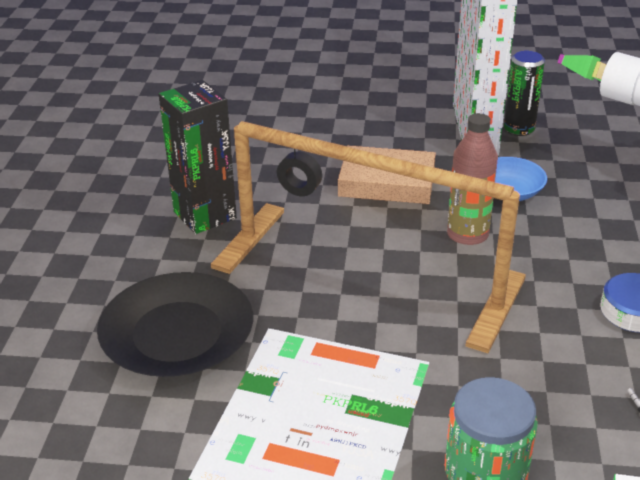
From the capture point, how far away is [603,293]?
1.23m

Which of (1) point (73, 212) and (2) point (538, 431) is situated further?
(1) point (73, 212)

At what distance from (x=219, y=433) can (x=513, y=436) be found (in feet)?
1.11

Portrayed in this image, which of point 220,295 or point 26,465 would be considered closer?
point 26,465

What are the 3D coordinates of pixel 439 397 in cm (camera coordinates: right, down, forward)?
(14.1, 18.6, 112.7)

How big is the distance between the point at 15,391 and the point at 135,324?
0.17m

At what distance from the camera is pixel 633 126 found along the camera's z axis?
161.9 cm

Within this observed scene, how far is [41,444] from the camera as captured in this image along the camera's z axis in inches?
42.43

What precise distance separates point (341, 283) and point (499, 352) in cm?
23.7

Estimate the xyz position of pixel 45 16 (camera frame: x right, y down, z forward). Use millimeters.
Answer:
(-578, -470, 2010)

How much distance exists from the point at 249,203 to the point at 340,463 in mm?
424

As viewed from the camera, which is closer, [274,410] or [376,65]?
[274,410]

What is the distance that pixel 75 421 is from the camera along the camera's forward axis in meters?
1.10

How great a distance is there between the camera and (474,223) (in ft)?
4.39

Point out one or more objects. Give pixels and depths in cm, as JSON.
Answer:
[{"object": "jar", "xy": [491, 432], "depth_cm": 94.7}, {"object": "box", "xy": [385, 182], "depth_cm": 143.6}]

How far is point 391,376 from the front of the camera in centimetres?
115.6

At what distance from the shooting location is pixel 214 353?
1.18 metres

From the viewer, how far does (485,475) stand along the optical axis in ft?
3.20
